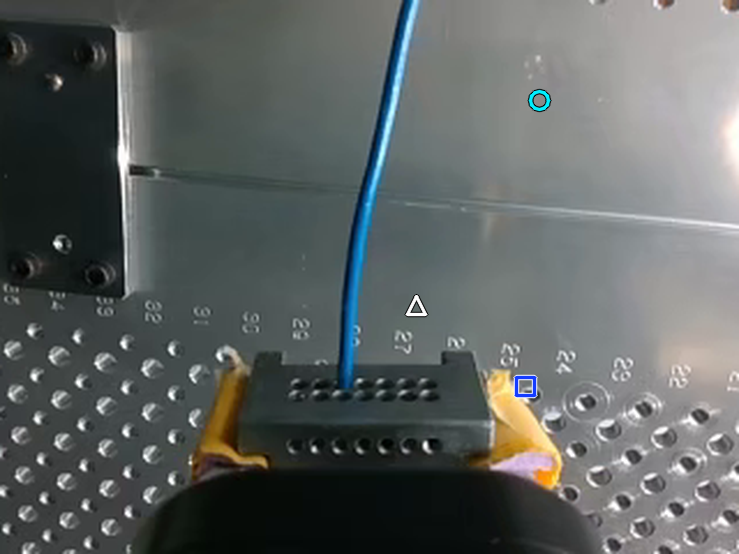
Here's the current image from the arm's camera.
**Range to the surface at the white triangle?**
About 258 mm

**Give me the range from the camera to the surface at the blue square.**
About 262 mm

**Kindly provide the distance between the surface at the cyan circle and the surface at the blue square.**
About 104 mm

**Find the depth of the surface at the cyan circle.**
About 233 mm

